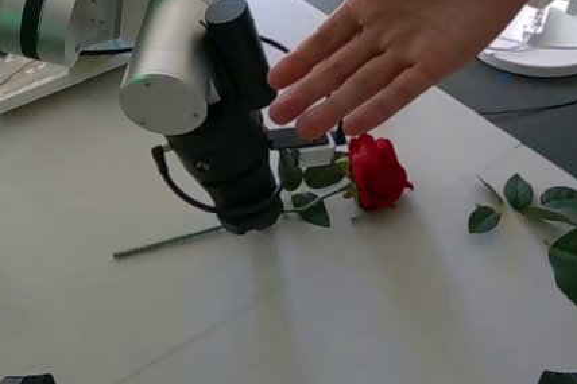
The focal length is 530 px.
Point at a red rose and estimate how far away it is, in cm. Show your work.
Pixel: (378, 175)
Edges: (352, 178), (400, 165)
Size in pixels = sqrt((400 - 352)^2 + (178 - 165)^2) = 50 px
Real size: about 5.4 cm
Depth = focal length * real size / size in pixels = 530 * 5.4 / 50 = 57.2 cm
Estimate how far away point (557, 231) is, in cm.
55.7
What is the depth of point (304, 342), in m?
0.495
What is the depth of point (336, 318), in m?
0.511
